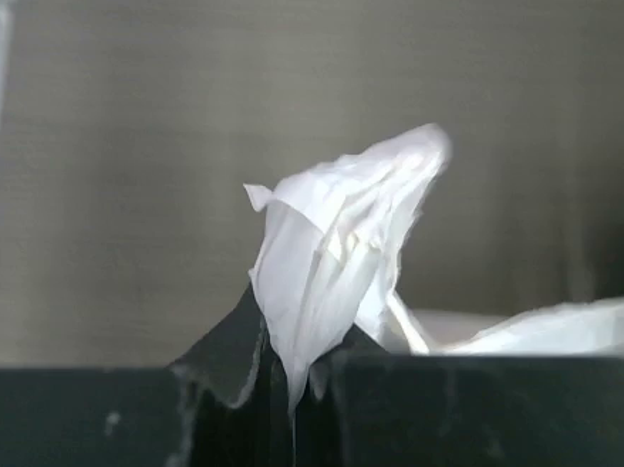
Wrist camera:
1. How far does the point at 39,4 lie from the point of view of this shot?
The point at 39,4 sits 416 millimeters from the camera.
2. In this picture, how far from the camera is the point at 176,280?
The estimated depth of the point at 176,280 from the camera is 404 millimeters.
3. How far is the point at 29,314 located from the point at 169,344?
A string stretched from the point at 29,314 to the point at 169,344 would measure 101 millimeters.
4. From the camera, how far is the point at 29,314?
The camera is separated from the point at 29,314 by 390 millimeters.
5. How far away does the point at 169,344 sit from the point where this was shot?
In this image, the depth of the point at 169,344 is roughly 399 millimeters.
6. Is the point at 85,210 more than 770 millimeters from where the picture was taken? Yes or no?
no
7. What depth does the camera see the point at 441,50 at?
From the look of it, the point at 441,50 is 449 millimeters from the camera.
8. I'm wondering how far the point at 611,9 is from the point at 39,4.
The direct distance between the point at 39,4 and the point at 611,9 works out to 472 millimeters.
